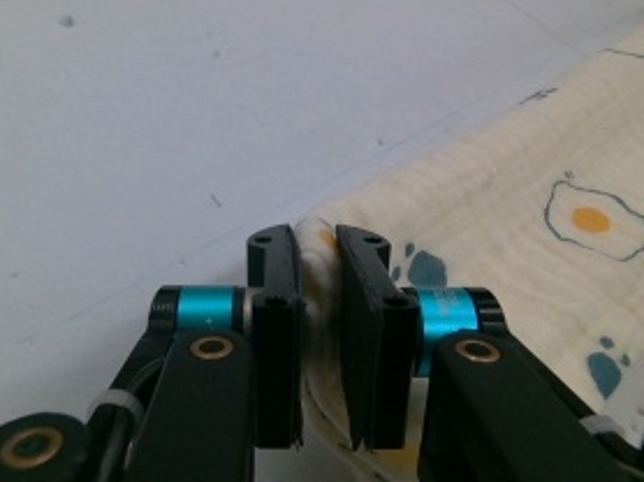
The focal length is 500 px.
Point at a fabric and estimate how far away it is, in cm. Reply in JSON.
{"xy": [568, 212], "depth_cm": 15.8}
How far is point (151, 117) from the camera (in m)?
0.172
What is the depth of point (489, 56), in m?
0.224
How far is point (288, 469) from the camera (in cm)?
11.2
